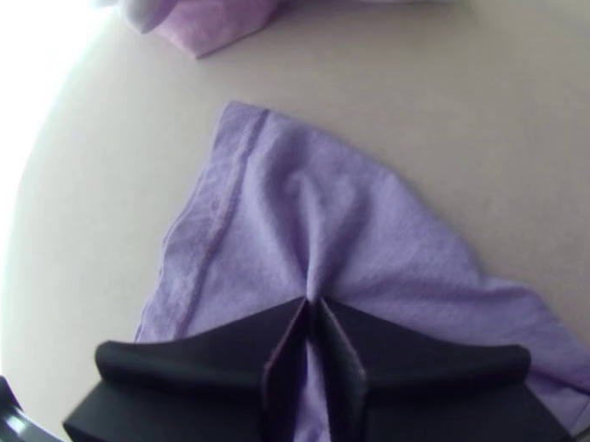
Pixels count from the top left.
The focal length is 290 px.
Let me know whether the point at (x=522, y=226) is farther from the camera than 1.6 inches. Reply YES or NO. YES
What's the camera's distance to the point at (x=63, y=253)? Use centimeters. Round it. The depth is 15 centimeters.
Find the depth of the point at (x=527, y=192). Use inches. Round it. 4 inches or so.
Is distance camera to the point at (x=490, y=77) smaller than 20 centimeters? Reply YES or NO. YES
